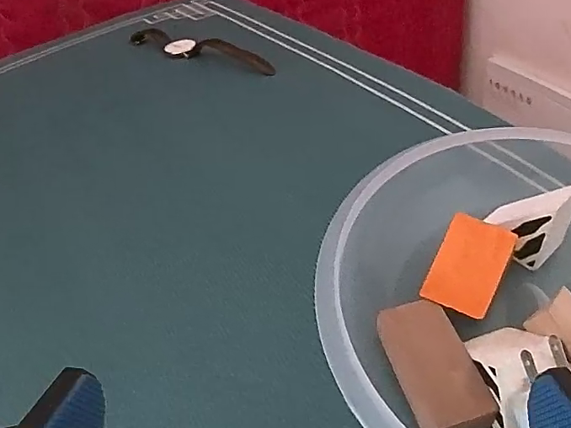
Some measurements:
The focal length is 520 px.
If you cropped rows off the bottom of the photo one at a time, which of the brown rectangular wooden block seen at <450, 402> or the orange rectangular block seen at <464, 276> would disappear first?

the brown rectangular wooden block

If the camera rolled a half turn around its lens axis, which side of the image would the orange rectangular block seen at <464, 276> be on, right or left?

left

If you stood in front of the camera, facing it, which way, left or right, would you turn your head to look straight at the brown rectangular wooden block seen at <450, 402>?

left

